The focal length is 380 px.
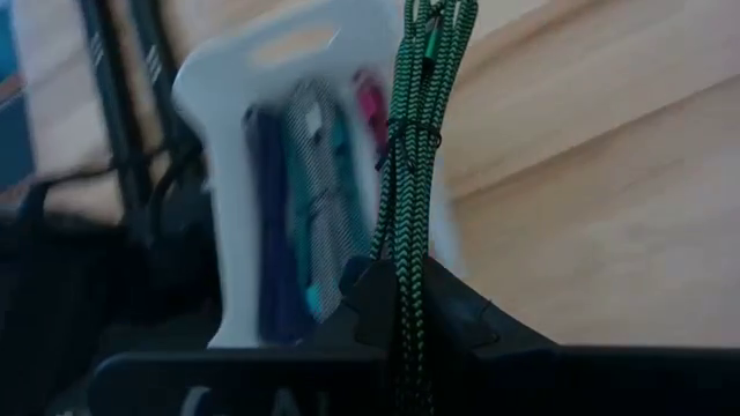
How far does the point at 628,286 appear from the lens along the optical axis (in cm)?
21.3

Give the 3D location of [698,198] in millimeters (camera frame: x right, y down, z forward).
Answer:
(182, -8, 207)

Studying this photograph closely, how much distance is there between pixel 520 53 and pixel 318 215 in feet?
0.552

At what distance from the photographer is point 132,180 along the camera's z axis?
0.306m

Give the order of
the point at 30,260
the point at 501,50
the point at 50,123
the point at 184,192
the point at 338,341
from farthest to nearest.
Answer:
the point at 50,123 → the point at 184,192 → the point at 501,50 → the point at 30,260 → the point at 338,341

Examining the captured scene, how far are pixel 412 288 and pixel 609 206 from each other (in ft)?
0.604

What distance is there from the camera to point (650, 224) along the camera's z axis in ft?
0.696

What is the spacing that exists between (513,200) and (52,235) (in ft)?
0.813

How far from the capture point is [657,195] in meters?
0.212

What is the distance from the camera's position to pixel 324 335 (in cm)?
6.2

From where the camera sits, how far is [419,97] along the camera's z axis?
112 millimetres

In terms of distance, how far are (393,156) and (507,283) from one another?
0.513 ft

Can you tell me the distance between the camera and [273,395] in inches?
1.36

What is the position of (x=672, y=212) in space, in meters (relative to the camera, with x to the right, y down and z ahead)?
(0.169, 0.000, 0.210)

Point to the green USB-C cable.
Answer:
(419,138)

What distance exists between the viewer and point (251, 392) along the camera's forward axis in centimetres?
3.4

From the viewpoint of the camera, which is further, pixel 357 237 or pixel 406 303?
pixel 357 237

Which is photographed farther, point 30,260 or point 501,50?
point 501,50
